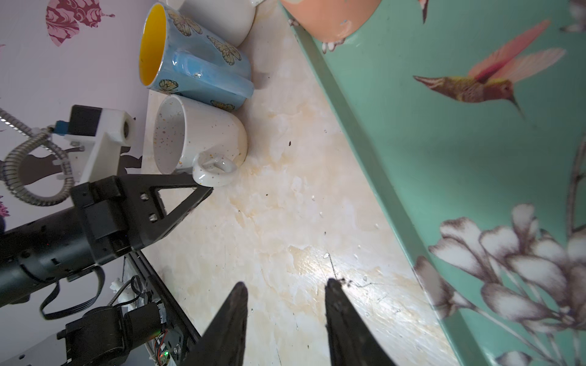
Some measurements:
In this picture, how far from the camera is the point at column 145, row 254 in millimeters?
533 millimeters
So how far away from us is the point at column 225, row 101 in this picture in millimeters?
273 millimeters
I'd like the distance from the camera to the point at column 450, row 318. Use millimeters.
139 millimeters
